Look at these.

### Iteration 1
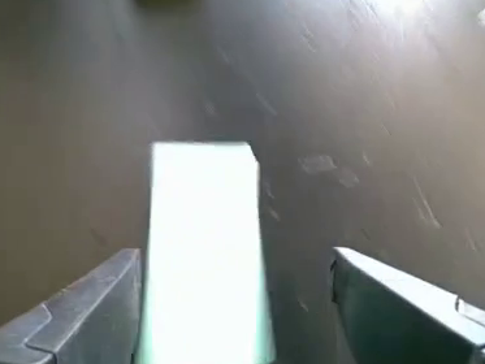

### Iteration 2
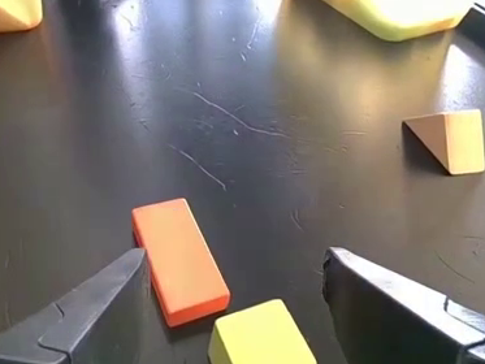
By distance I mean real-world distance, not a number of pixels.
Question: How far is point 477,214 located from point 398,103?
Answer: 4.4 inches

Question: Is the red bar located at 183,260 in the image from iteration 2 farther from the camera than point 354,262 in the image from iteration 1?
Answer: yes

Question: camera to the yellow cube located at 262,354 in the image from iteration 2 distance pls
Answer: 6.1 inches

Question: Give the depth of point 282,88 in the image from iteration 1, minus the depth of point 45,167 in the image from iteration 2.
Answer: -3.1 inches

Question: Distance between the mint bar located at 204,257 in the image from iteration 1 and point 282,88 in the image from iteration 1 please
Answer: 3.0 inches

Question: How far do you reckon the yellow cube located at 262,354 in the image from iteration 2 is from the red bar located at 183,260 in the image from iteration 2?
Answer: 2.4 inches

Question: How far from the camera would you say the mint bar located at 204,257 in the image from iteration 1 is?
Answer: 4.7 inches

